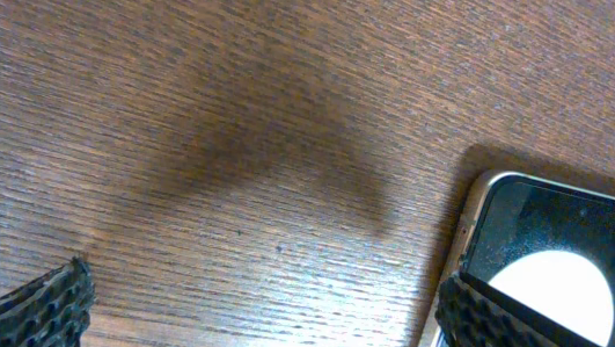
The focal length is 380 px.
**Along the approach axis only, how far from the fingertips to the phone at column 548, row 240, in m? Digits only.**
0.025

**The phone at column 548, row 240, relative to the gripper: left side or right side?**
right

